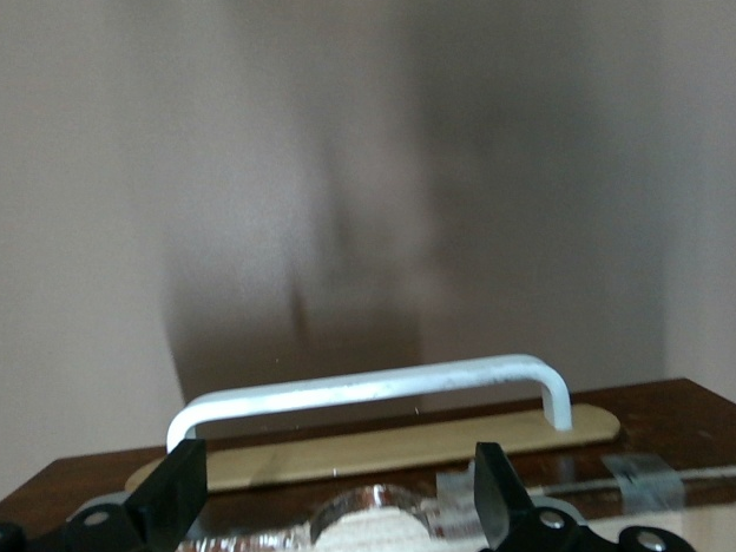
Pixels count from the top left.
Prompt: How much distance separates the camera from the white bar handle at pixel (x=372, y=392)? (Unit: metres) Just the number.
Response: 0.185

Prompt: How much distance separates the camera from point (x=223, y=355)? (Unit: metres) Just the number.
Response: 0.333

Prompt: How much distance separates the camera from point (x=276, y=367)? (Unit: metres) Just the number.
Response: 0.335

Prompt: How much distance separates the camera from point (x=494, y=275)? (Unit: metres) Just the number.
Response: 0.324

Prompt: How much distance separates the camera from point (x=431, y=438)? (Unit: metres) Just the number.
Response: 0.193

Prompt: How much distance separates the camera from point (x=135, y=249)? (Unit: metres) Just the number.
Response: 0.317

